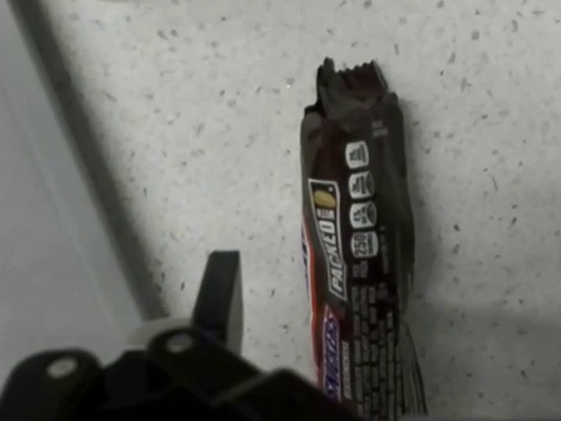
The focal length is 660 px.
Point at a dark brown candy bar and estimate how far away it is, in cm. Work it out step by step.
Location: (356, 200)
Endpoints: (303, 245), (414, 238)
Apparent size = √((414 - 303)² + (245 - 238)²) = 111 px
Real size ≈ 3.4 cm
Distance from the camera = focal length × real size / apparent size = 660 × 3.4 / 111 = 20.2 cm
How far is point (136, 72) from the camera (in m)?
0.207
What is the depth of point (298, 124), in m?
0.211
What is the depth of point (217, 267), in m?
0.147
